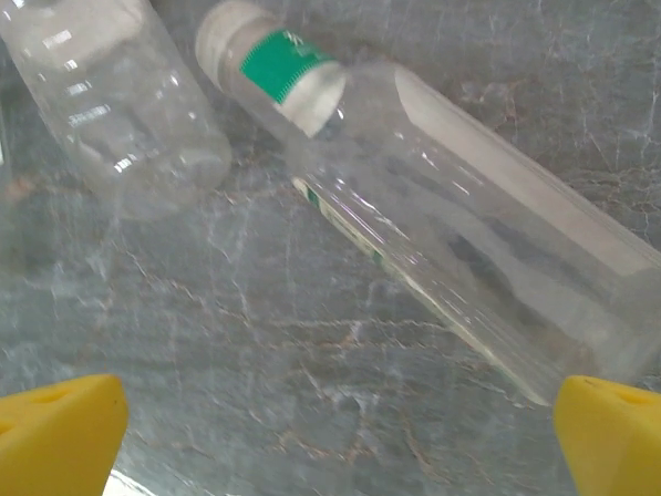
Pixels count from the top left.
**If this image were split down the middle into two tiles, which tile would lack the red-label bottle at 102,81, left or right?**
right

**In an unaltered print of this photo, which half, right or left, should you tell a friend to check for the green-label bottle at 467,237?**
right

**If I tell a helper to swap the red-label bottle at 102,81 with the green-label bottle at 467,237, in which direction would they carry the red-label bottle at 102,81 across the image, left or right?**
right

